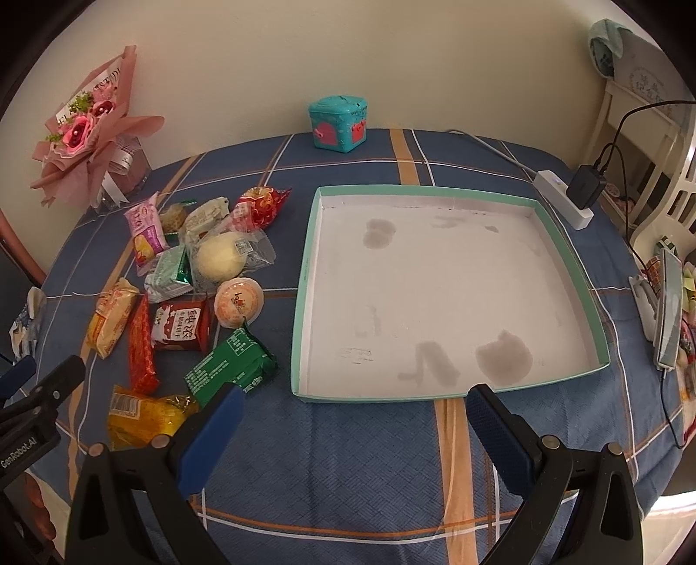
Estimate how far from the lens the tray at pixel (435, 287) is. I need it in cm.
24.2
